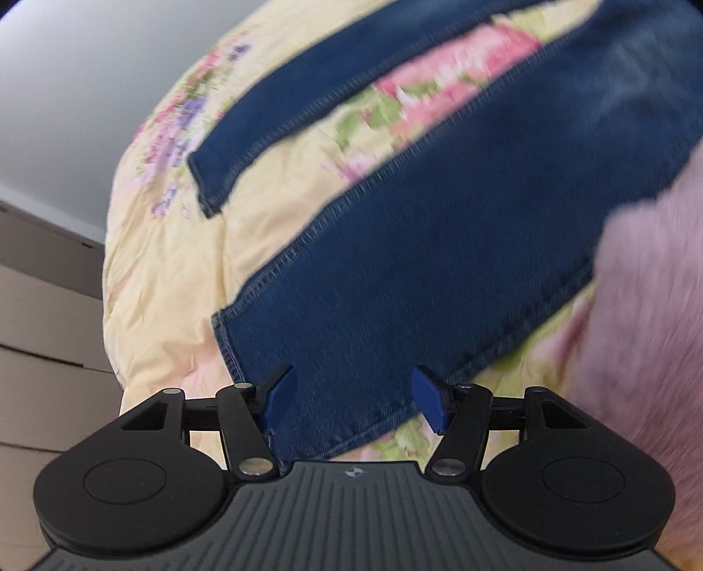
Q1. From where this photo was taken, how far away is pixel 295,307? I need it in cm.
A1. 24.4 centimetres

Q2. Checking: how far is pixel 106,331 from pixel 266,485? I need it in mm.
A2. 499 millimetres

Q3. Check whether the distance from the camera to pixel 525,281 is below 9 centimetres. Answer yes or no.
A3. No

